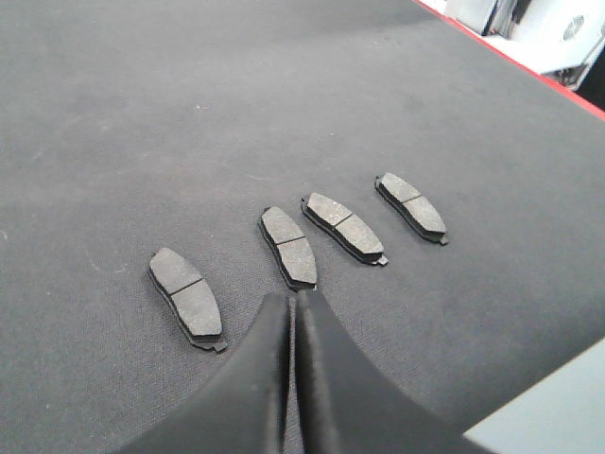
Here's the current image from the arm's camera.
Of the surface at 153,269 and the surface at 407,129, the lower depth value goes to the surface at 153,269.
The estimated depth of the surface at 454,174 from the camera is 58.9 cm.
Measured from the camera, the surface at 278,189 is 51.7 cm away.
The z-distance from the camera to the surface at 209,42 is 73.8 cm.
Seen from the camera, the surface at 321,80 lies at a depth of 70.8 cm.
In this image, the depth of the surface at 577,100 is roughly 77.3 cm.
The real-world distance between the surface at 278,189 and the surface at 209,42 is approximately 34.8 cm.
